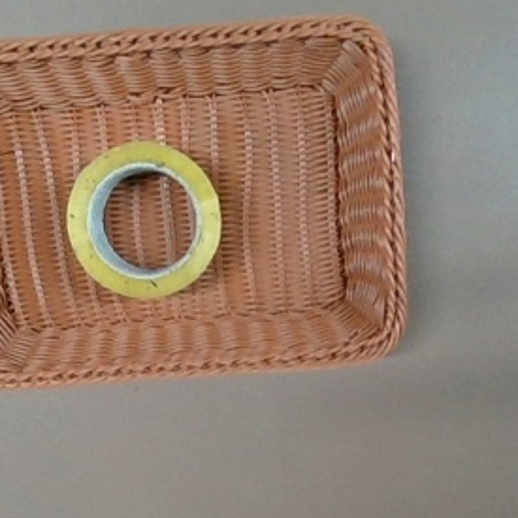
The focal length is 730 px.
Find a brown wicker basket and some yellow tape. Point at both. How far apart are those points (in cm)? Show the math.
Brown wicker basket: pixel (281, 106), depth ≈ 56.3 cm
Yellow tape: pixel (127, 161), depth ≈ 52.0 cm
Difference in the image plane ≈ 12.5 cm
Depth difference = 56.3 - 52.0 = 4.3 cm
Total distance = sqrt(difference in the image plane^2 + depth difference^2) = sqrt(12.5^2 + 4.3^2) = 13.2 cm
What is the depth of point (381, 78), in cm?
50.7
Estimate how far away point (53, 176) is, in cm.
57.2
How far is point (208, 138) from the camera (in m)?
0.57
